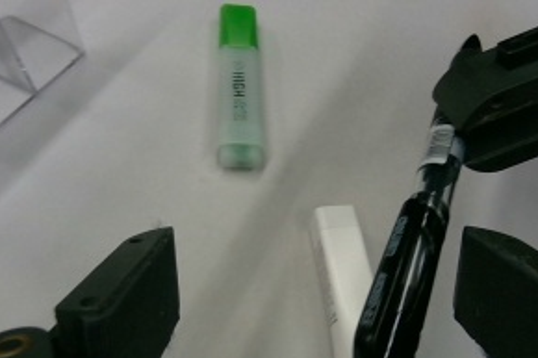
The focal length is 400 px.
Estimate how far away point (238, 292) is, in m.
0.180
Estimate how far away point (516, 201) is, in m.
0.228
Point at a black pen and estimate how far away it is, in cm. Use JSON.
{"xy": [399, 295], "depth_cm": 9.7}
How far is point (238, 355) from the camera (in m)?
0.167
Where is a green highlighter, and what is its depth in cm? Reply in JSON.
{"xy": [240, 151], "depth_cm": 20.1}
